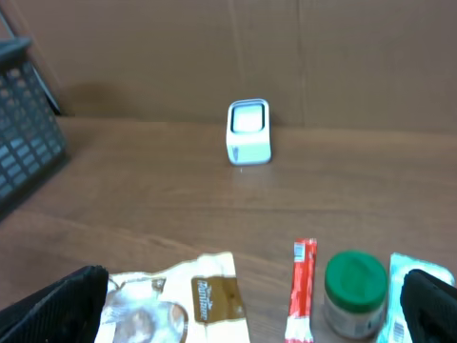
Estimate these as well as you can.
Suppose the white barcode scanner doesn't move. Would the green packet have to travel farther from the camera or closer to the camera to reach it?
Farther.
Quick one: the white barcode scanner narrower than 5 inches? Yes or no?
Yes.
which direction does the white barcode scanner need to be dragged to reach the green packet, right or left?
Right.
